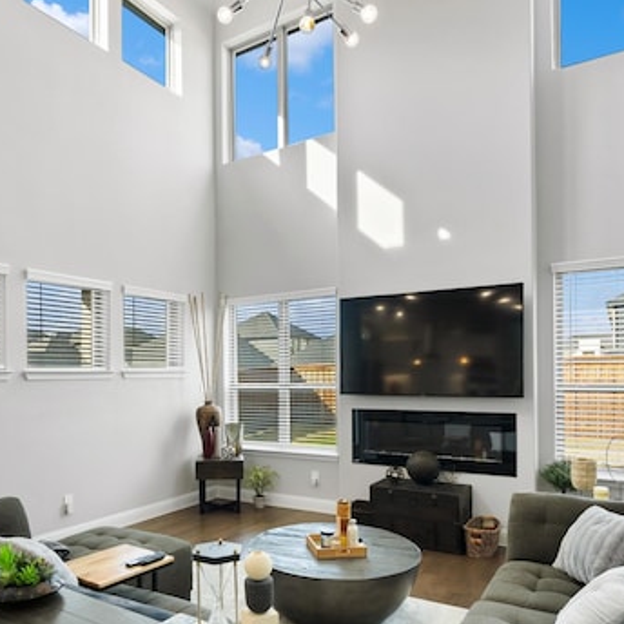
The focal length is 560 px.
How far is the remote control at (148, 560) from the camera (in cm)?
294.3
